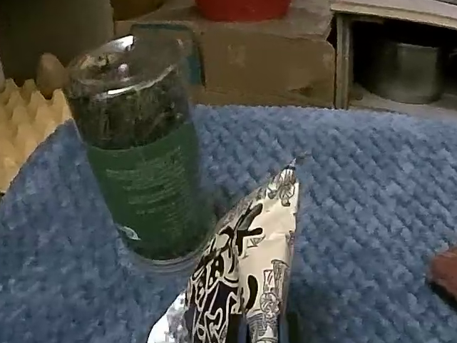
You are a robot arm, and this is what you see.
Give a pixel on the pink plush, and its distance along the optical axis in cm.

I can't find the pink plush in this picture.

Set the gripper width for the tall green-labelled jar seen at x=140, y=150: how wide is it? Roughly is fine.

5 centimetres.

